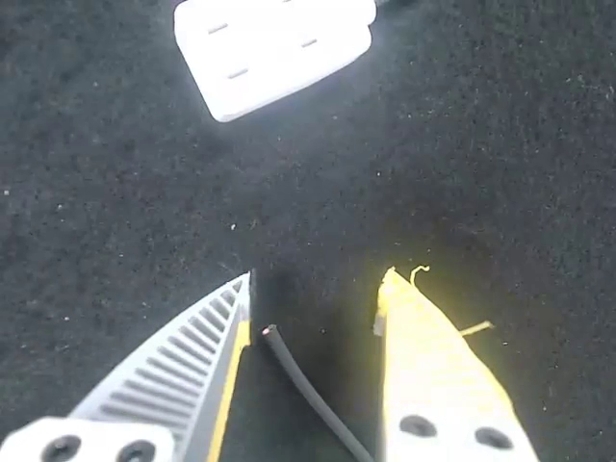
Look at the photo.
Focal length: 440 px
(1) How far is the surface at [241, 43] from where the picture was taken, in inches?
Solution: 4.8
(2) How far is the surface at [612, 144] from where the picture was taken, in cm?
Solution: 16.9
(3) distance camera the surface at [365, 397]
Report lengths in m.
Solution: 0.153
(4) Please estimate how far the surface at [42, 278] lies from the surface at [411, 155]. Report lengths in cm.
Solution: 12.3
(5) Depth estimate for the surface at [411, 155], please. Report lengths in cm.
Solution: 15.1
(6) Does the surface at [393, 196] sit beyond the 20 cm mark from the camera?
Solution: no
